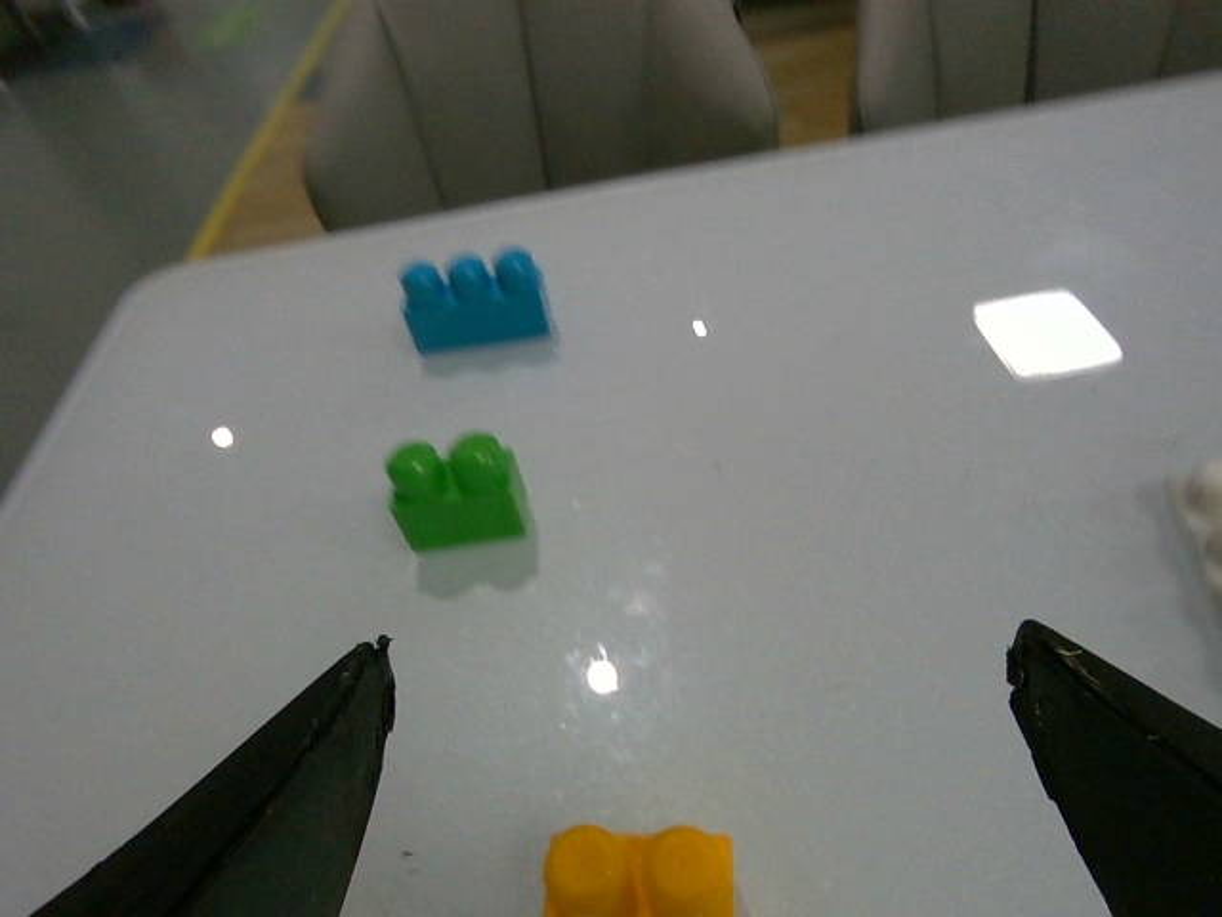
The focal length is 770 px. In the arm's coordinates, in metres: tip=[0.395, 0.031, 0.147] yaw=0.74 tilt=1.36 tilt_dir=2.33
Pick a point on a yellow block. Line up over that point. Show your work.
Yellow block: pixel (640, 870)
Spot straight below the gripper: below the image
Offset right in the image: about -0.015 m
Offset up in the image: about 0.035 m
Image right, in the arm's axes = (cos(yaw), sin(yaw)) = (cos(0.74), sin(0.74)) = (0.738, 0.674)
Image up, in the arm's axes = (-sin(yaw), cos(yaw)) = (-0.674, 0.738)
Move = offset right * image right + offset up * image up = -0.015 * (0.738, 0.674) + 0.035 * (-0.674, 0.738) = (-0.035, 0.016) m
Goal = tip + move = (0.395, 0.031) + (-0.035, 0.016) = (0.360, 0.047) m
Distance to move = sqrt((-0.035)^2 + 0.016^2) = 0.038 m
Lined up before the move (within 0.02 m)? 0.038 >= 0.02, so no
